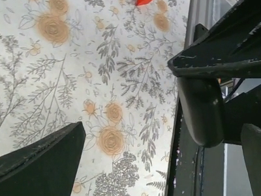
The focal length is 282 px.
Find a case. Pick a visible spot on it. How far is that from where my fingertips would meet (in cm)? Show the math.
Where the fingertips would meet: pixel (160, 130), depth ≈ 14.9 cm
Case: pixel (200, 108), depth ≈ 17.2 cm
Forward = object depth − fingertip depth = 17.2 − 14.9 = 2.3 cm
Right of the fingertips ≈ 2.4 cm
Down from the fingertips ≈ -1.0 cm
Total distance = √(forward² + right² + down²) = √(2.3² + 2.4² + (-1.0)²) = 3.5 cm
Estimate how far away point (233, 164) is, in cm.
55.3
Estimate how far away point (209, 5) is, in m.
0.672
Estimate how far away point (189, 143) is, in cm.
48.8
